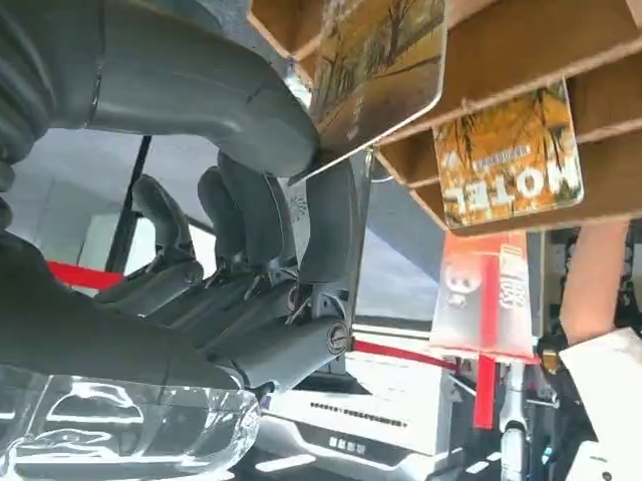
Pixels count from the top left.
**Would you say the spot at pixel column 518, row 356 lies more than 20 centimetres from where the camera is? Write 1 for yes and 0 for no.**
1

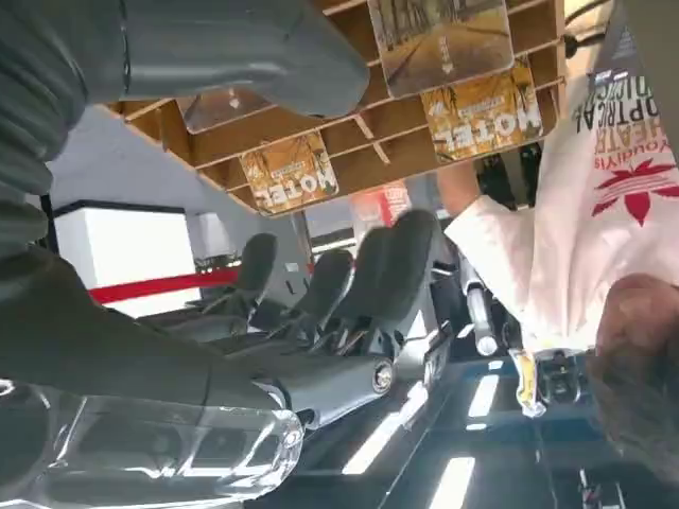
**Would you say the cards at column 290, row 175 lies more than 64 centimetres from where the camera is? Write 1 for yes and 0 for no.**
0

